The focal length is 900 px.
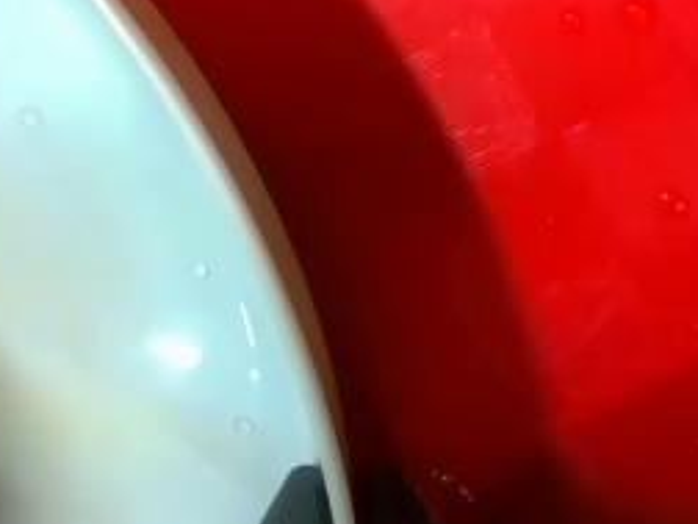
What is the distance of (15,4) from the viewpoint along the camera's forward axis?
0.276 feet

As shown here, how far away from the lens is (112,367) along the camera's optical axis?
0.10 metres

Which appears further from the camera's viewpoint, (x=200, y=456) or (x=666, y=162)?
(x=200, y=456)

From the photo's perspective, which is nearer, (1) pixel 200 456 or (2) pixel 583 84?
(2) pixel 583 84

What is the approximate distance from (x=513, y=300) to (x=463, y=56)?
0.078 feet

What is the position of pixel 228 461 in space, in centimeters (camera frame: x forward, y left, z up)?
(10.0, 1.3, -2.1)

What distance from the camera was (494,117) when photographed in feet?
0.26

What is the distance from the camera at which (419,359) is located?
9.2 cm

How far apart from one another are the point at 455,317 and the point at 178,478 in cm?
3.8

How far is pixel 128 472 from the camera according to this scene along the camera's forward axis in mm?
106

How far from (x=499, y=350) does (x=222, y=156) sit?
3.3 centimetres

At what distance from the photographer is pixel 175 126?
8.4 centimetres

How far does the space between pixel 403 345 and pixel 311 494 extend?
0.67 inches

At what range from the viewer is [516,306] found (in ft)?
0.28

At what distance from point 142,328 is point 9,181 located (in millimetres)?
21

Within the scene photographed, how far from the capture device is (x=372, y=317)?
0.09 metres

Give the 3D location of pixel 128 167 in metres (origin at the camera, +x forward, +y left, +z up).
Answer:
(0.088, 0.022, 0.009)

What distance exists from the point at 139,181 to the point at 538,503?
2.04 inches

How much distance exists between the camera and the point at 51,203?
0.09 metres

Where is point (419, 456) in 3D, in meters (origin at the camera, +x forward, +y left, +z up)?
(0.097, -0.007, -0.020)
